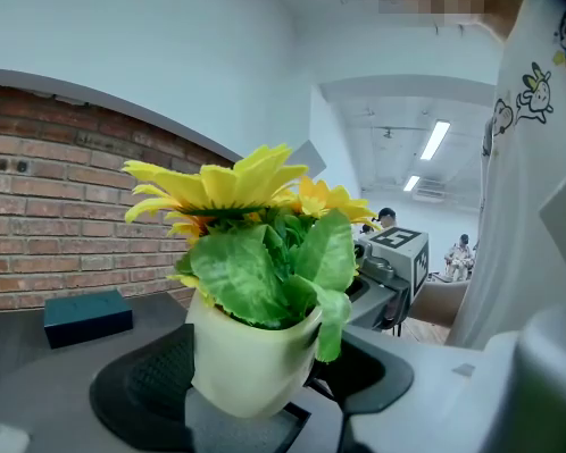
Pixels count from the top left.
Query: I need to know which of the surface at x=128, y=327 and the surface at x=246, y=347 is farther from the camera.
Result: The surface at x=128, y=327.
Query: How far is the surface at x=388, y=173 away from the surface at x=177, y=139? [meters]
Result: About 4.844 m.
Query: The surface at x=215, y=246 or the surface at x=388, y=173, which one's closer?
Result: The surface at x=215, y=246.
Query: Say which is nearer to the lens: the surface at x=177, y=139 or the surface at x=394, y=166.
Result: The surface at x=177, y=139.
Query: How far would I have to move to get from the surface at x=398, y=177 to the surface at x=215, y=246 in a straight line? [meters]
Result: About 5.399 m.
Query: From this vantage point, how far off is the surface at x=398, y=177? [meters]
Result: About 4.256 m.
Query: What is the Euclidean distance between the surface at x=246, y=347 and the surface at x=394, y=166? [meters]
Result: About 4.757 m.
